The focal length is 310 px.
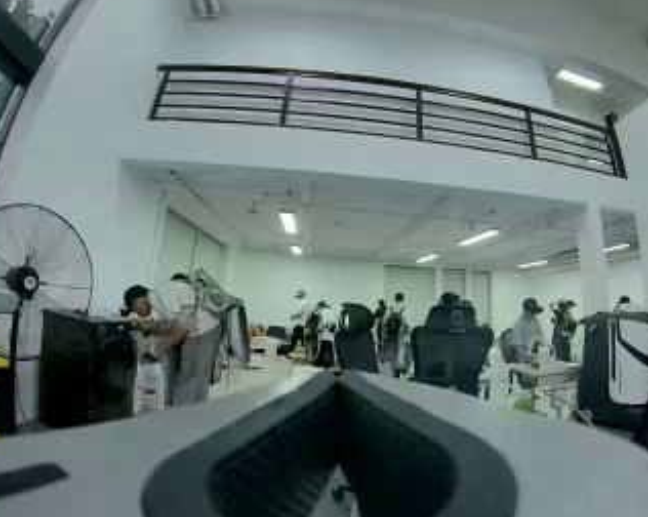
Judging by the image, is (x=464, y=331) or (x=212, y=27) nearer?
(x=464, y=331)

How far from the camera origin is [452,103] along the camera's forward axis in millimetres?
3243

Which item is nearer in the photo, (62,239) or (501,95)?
(62,239)

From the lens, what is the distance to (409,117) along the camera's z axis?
320.6cm

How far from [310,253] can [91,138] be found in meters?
4.838

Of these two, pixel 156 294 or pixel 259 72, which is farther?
pixel 259 72

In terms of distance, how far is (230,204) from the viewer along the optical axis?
495.1 cm

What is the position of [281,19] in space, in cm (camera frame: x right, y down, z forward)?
(-60.8, -324.1, 345.4)

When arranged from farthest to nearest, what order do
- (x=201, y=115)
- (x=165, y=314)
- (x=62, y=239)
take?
(x=201, y=115) → (x=165, y=314) → (x=62, y=239)

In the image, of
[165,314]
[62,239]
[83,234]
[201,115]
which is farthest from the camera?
[201,115]

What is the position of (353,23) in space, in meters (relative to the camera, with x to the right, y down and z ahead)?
(0.391, -3.202, 3.485)

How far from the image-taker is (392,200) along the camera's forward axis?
399.9 centimetres

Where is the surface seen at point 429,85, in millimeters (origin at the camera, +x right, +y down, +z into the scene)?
(1291, -2096, 3263)

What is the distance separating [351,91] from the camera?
3.201 metres

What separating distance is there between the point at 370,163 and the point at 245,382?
401.3 centimetres

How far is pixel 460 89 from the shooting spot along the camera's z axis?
10.996 ft

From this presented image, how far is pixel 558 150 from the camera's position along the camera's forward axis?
3.213m

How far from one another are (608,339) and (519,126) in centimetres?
266.3

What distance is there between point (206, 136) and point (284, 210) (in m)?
1.585

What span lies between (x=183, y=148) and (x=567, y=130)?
4791mm

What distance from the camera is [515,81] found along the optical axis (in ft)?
11.272

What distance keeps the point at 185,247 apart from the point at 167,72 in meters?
2.922

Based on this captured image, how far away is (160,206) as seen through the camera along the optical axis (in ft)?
12.845
